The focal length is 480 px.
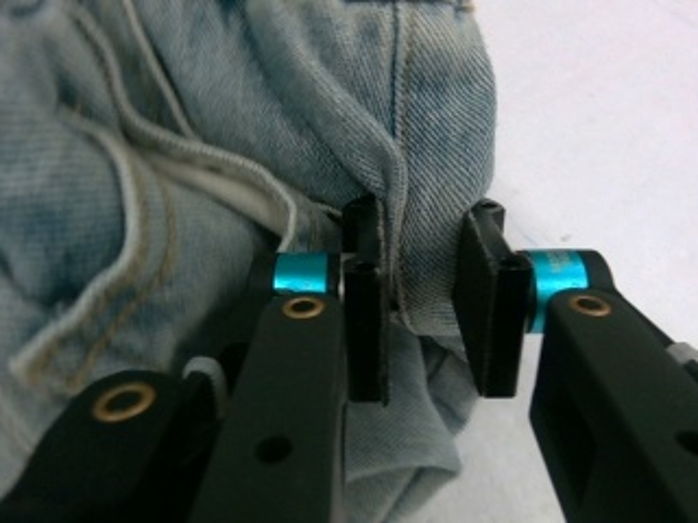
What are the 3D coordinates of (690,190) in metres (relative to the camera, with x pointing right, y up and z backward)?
(0.148, 0.031, -0.195)

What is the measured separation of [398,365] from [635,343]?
69 millimetres

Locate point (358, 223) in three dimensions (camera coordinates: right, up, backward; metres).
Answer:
(0.002, 0.008, -0.101)

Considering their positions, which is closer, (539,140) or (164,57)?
(164,57)

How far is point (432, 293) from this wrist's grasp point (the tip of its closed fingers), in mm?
12

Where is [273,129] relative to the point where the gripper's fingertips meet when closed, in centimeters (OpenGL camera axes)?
(-3.5, 3.9, -0.7)

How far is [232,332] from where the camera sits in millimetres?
78

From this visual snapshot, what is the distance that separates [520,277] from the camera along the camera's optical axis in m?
0.084

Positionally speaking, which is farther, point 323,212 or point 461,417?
point 461,417

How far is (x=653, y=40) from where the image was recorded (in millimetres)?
246

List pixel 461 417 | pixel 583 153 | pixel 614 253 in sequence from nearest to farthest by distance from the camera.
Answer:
1. pixel 461 417
2. pixel 614 253
3. pixel 583 153

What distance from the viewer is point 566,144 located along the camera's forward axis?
0.690ft

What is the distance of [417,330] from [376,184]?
46mm

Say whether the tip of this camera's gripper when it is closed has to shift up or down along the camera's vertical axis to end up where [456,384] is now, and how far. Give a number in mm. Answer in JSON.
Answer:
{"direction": "down", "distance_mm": 35}

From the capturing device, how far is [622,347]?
0.209 ft

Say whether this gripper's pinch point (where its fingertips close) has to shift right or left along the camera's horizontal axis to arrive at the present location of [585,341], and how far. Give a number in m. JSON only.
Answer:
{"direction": "right", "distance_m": 0.017}

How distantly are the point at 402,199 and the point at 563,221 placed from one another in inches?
4.39

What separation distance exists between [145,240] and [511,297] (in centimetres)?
8.1

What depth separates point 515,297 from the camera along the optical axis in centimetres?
8.5

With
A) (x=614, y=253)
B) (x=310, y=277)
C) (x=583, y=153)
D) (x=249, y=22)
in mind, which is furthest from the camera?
(x=583, y=153)

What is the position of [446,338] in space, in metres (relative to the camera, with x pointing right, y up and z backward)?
(0.031, -0.024, -0.146)

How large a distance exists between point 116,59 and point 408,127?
0.263ft

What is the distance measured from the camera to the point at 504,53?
243 mm

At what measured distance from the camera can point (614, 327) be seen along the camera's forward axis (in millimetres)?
68

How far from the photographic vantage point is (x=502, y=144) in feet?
0.693

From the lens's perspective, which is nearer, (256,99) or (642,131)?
(256,99)
